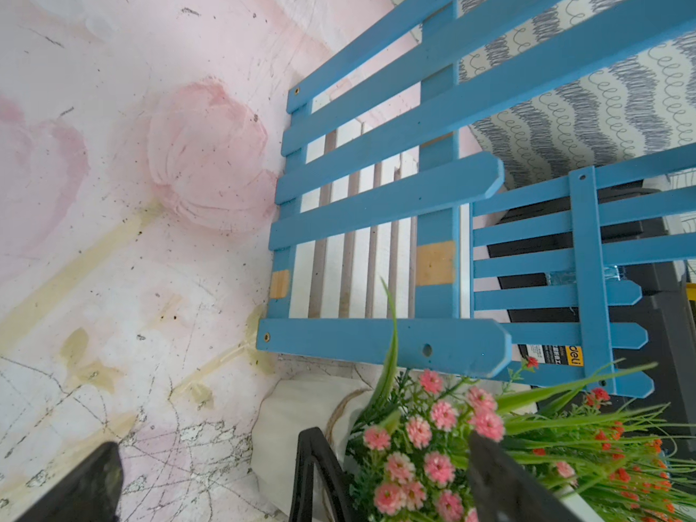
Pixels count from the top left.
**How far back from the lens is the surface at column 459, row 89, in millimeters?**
around 181 millimeters

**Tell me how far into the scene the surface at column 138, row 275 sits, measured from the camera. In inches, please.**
around 8.0 inches

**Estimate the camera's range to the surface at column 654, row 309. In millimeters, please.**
around 469 millimeters

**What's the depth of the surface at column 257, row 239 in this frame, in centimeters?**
around 26.7 centimeters

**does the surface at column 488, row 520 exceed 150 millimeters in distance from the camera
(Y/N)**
N

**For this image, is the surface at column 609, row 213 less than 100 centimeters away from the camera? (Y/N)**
Y

